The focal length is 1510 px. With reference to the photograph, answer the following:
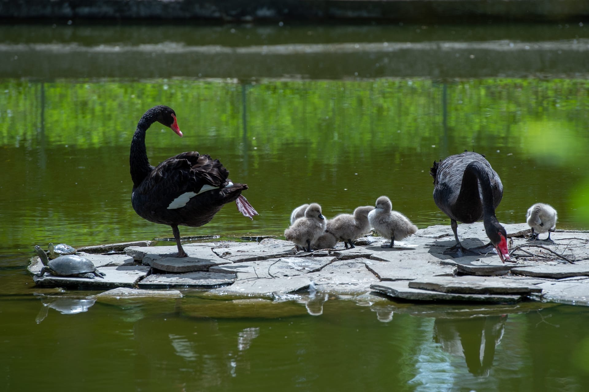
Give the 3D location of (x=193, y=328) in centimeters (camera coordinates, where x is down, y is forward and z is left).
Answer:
(86, 977, 65)

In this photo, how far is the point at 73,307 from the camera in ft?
35.3

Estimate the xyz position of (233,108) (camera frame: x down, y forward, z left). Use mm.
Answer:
(-1625, 28172, 1142)

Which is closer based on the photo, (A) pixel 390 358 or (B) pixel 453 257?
(A) pixel 390 358

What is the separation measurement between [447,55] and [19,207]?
21879 millimetres

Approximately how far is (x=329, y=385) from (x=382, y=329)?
1587mm

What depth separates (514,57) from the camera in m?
36.9

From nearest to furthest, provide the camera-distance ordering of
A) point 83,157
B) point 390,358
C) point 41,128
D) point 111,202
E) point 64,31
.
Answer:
point 390,358 → point 111,202 → point 83,157 → point 41,128 → point 64,31

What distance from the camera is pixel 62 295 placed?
11359 mm

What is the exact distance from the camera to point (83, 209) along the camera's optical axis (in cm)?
1695

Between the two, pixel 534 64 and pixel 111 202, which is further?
pixel 534 64

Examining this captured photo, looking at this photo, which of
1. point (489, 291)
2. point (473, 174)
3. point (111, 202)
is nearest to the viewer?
point (489, 291)

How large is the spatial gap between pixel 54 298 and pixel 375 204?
553cm

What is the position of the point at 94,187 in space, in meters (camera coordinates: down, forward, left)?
(-0.11, 18.87, 2.51)

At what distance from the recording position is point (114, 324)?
9.95 m

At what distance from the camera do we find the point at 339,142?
76.7 feet

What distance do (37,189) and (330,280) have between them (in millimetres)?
7951

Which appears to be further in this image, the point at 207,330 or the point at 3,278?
the point at 3,278

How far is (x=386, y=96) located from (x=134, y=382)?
21.5 m

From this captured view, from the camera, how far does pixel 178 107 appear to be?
28.5m

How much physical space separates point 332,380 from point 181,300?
3.03 m

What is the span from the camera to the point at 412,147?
2234cm

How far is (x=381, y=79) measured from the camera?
32.5 meters
